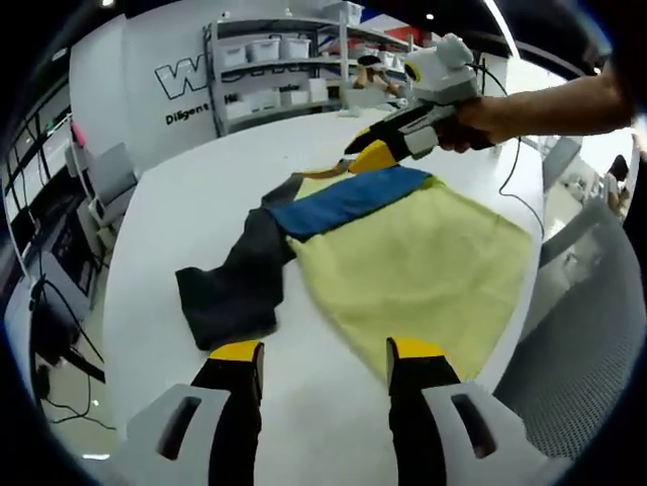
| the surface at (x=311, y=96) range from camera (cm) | 210.1 |
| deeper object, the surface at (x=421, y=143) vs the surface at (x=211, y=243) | surface at (x=211, y=243) |
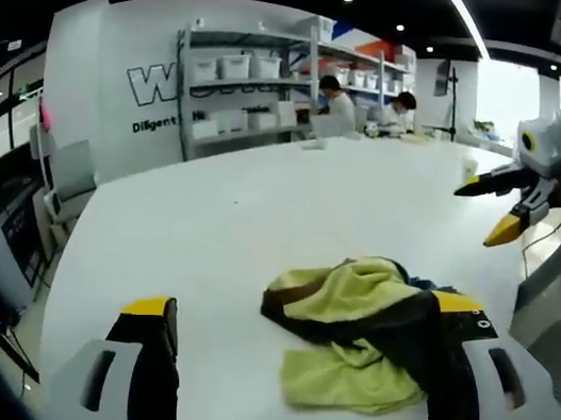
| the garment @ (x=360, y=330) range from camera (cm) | 18.8 |
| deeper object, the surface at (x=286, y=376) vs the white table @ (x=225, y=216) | white table @ (x=225, y=216) |
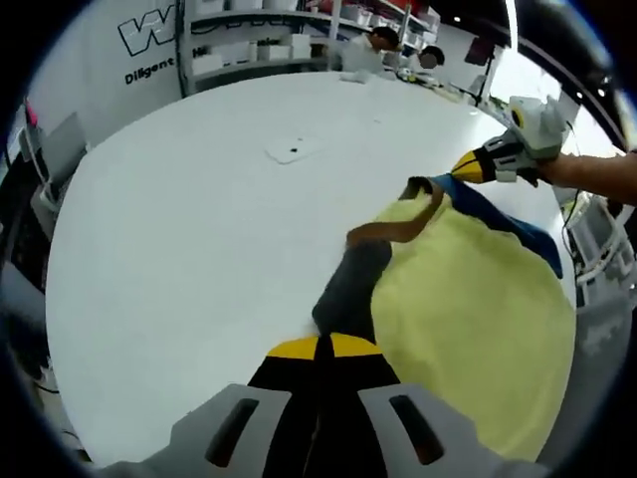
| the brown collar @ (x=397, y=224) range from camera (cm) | 18.3 |
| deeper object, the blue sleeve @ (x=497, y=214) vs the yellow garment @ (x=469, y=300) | blue sleeve |
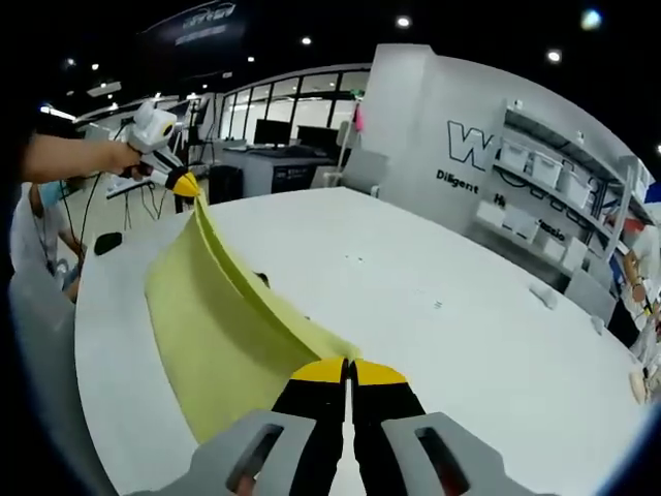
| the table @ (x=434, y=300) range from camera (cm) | 41.5 |
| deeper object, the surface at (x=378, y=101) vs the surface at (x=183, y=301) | surface at (x=378, y=101) |
